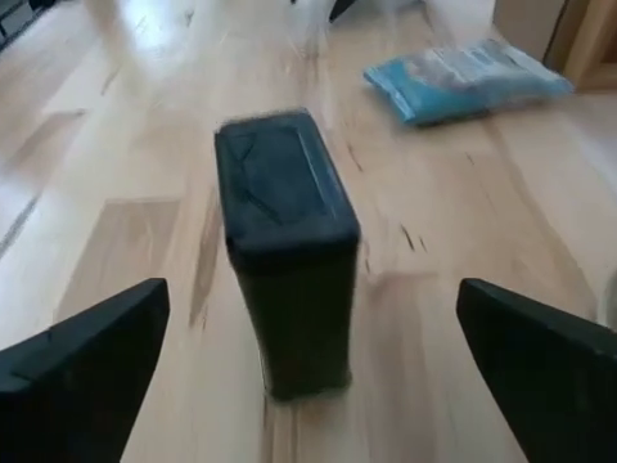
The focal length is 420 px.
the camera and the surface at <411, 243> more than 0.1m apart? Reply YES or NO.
YES
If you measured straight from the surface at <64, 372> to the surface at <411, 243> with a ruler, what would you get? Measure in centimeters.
16.5cm
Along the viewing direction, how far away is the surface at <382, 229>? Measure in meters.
0.208m
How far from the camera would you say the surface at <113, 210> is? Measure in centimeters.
22.8cm
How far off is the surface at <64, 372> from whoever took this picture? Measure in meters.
0.060m
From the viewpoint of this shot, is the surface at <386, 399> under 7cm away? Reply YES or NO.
NO
